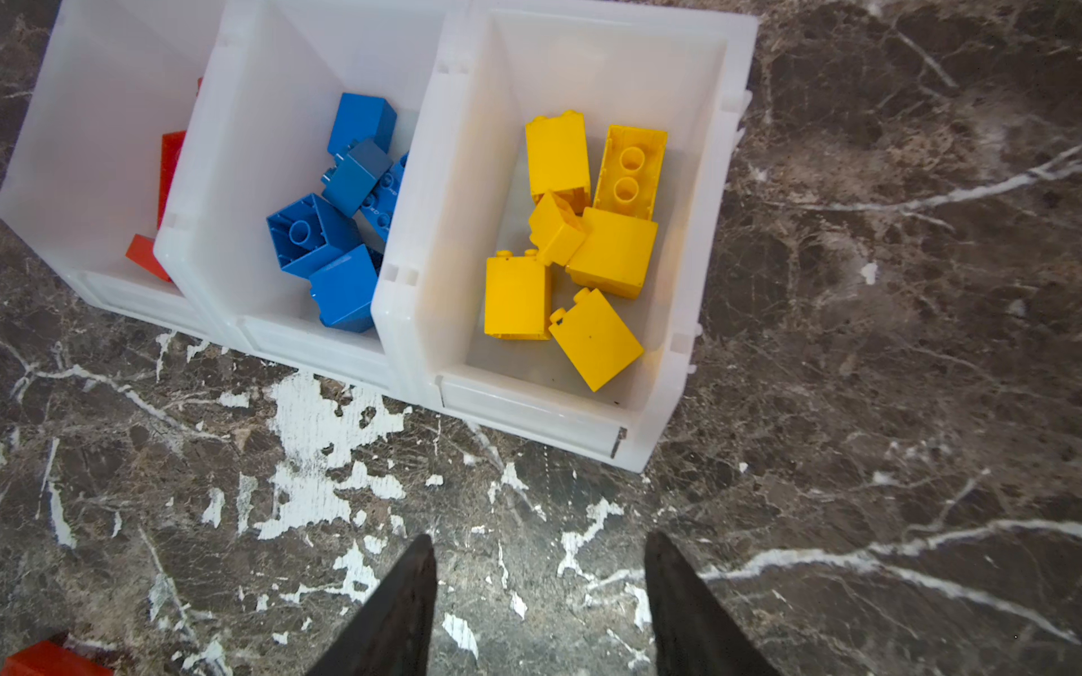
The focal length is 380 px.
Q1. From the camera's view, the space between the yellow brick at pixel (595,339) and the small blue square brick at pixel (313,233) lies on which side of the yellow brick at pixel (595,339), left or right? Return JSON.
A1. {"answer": "left"}

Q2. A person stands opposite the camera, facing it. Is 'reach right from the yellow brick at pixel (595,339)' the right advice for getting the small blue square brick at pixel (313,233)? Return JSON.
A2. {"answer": "yes"}

